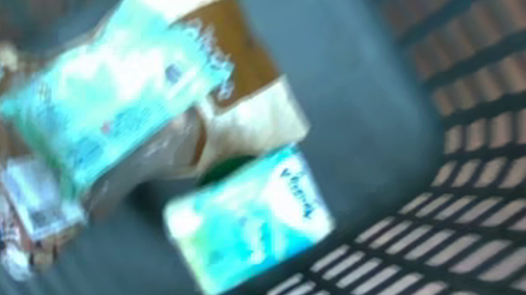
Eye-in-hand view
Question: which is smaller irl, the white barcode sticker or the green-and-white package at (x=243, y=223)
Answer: the white barcode sticker

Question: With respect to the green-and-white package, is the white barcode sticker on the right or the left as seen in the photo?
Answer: left

